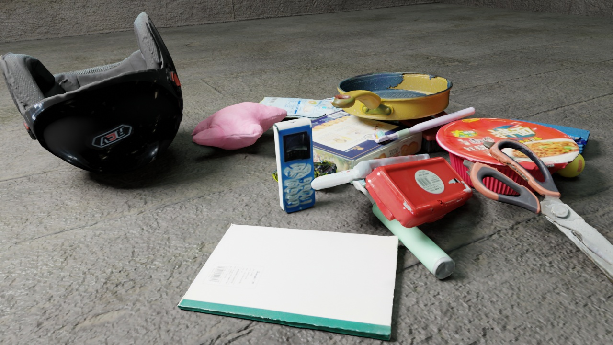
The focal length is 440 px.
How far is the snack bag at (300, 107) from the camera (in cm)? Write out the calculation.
Opposite edges: (259, 102), (331, 103)
Physical span across the line of sight: about 15.4 cm
Span in the image = sqrt((331 - 259)^2 + (103 - 102)^2) = 72 px
Depth = focal length * physical span / span in the image = 440 * 15.4 / 72 = 94.1 cm
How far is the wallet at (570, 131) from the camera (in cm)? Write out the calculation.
Opposite edges: (519, 119), (581, 152)
Physical span across the line of sight: about 12.3 cm
Span in the image = sqrt((581 - 519)^2 + (152 - 119)^2) = 70 px
Depth = focal length * physical span / span in the image = 440 * 12.3 / 70 = 77.3 cm
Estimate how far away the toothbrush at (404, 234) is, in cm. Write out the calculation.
Opposite edges: (355, 180), (450, 275)
Physical span across the line of sight: about 16.8 cm
Span in the image = sqrt((450 - 355)^2 + (275 - 180)^2) = 134 px
Depth = focal length * physical span / span in the image = 440 * 16.8 / 134 = 55.2 cm
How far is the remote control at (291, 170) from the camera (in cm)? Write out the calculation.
Opposite edges: (291, 119), (297, 210)
Physical span across the line of sight: about 12.1 cm
Span in the image = sqrt((297 - 291)^2 + (210 - 119)^2) = 91 px
Depth = focal length * physical span / span in the image = 440 * 12.1 / 91 = 58.5 cm
